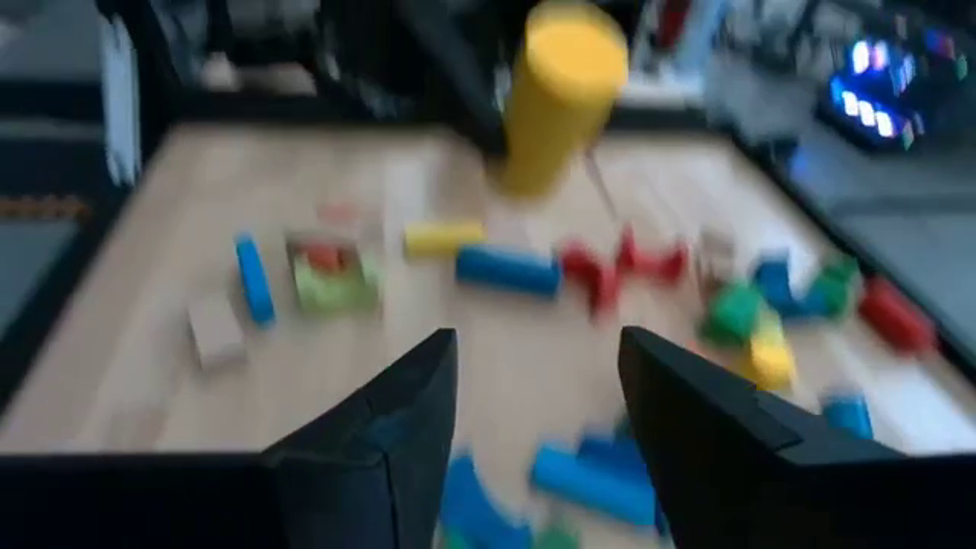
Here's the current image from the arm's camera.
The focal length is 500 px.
Input: Is it false that the yellow block @ (432, 238) is closer to the camera than the yellow cylinder @ (571, 66)?
Output: yes
Input: On which side of the yellow block @ (432, 238), left or right as the camera sees it, should a brace go so it doesn't tip when the gripper pulls it sideways?
Output: right
Input: When rendering a z-buffer whose values increase with distance from the camera, which has the larger value, the yellow cylinder @ (571, 66) or the yellow block @ (432, 238)?
Output: the yellow block
Input: Would packing the yellow block @ (432, 238) away shrink the tally of items right of the gripper in the camera's view?
Output: no
Input: If the photo were rotated 90 degrees clockwise, which would be further left: the yellow cylinder @ (571, 66) or the yellow block @ (432, 238)?
Output: the yellow block
